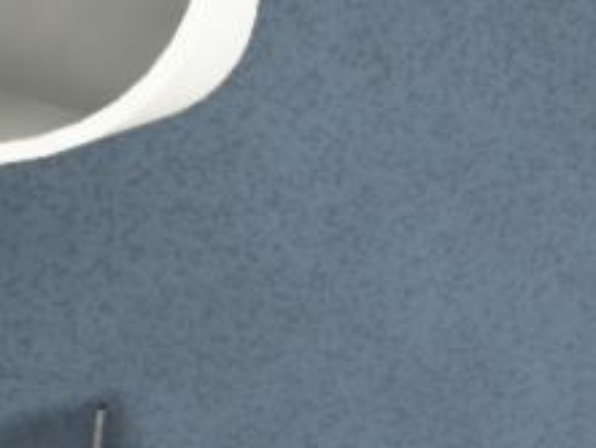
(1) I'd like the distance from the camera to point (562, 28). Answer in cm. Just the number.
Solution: 17.5
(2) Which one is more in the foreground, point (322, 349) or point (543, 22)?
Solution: point (543, 22)
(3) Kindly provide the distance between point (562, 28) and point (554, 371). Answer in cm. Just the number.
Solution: 13.1
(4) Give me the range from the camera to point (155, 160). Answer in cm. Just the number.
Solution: 18.8
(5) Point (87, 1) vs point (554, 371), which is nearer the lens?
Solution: point (87, 1)
